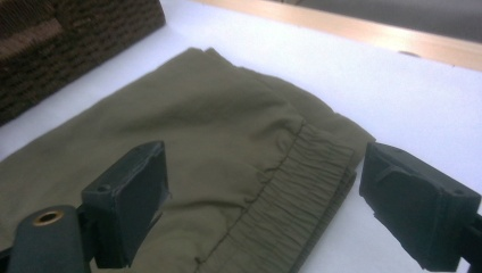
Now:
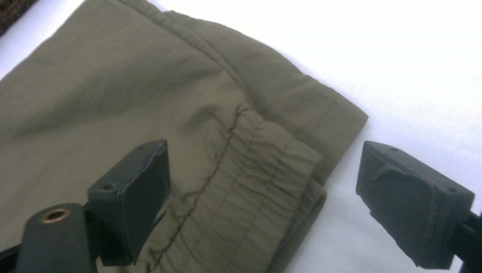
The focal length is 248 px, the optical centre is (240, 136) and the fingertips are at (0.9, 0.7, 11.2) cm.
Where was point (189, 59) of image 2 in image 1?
[266, 93]
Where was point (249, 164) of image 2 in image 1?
[310, 153]
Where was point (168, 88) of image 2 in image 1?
[247, 110]
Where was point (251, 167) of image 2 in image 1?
[311, 155]
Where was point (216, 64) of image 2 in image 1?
[283, 98]
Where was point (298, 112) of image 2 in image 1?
[335, 131]
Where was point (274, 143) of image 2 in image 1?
[328, 140]
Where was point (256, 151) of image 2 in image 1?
[315, 145]
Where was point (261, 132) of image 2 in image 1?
[318, 134]
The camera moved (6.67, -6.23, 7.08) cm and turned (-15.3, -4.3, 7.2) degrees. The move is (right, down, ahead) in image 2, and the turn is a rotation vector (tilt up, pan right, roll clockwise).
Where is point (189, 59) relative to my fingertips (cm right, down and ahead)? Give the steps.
Match in image 1: (266, 93)
Lens distortion: small
With the camera's turn undone = (266, 93) rotated by (15.3, 4.3, -7.2) degrees = (278, 14)
Disparity in x = 278 - 189 = 89 px
Pixels from centre = 278 - 240 = 38 px
Depth = (focal length · move right - pixels from centre · move ahead) / disparity = (248 · 6.67 - 38 · 7.08) / 89 = (1654.16 - 269.04) / 89 = 1385.12 / 89 = 15.6 cm
Right of the camera = (x - centre x) · depth / focal length = (189 - 240) · 15.6 / 248 = -3.2 cm
Down from the camera = (y - centre y) · depth / focal length = (59 - 136) · 15.6 / 248 = -4.8 cm
From the fingertips = (right, down, depth) - fingertips = (-3.2, -4.8, 15.6) - (0.9, 0.7, 11.2) = (-4.1, -5.5, 4.4) cm
If I closed now, would that point be between the fingertips? no
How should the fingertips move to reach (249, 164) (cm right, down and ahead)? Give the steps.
Match in image 1: (310, 153)
Lens distortion: small
With the camera's turn undone = (310, 153) rotated by (15.3, 4.3, -7.2) degrees = (330, 75)
Disparity in y = 75 - 164 = -89 px
Pixels from centre = 75 - 136 = -61 px
Depth = (focal length · move down - pixels from centre · move ahead) / disparity = (248 · (-6.23) - (-61) · 7.08) / (-89) = (-1545.04 - (-431.88)) / (-89) = -1113.16 / (-89) = 12.5 cm
Right of the camera = (x - centre x) · depth / focal length = (249 - 240) · 12.5 / 248 = 0.5 cm
Down from the camera = (y - centre y) · depth / focal length = (164 - 136) · 12.5 / 248 = 1.4 cm
From the fingertips = (right, down, depth) - fingertips = (0.5, 1.4, 12.5) - (0.9, 0.7, 11.2) = (-0.4, 0.7, 1.3) cm
If I closed now, would that point be between the fingertips? maybe
